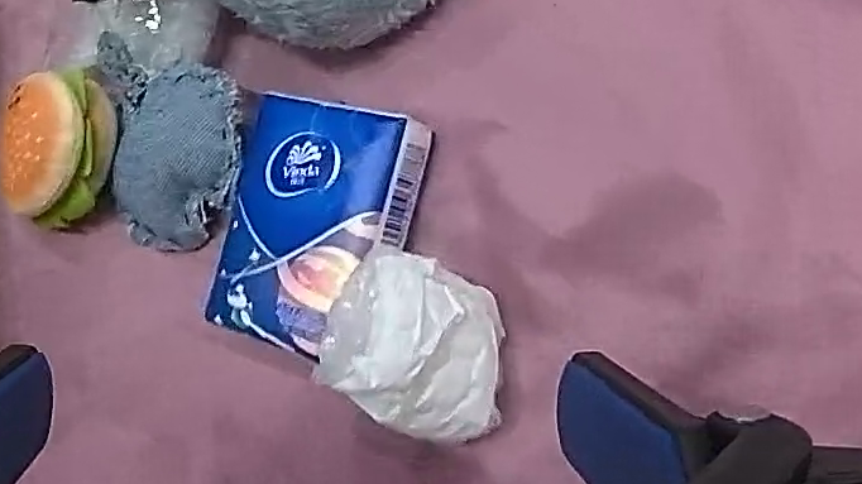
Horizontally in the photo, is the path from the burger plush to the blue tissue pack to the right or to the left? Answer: right
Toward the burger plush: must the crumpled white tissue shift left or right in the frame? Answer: left
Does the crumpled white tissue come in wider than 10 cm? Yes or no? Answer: no
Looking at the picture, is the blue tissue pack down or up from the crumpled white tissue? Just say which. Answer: up
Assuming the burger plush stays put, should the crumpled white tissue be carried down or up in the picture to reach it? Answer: up
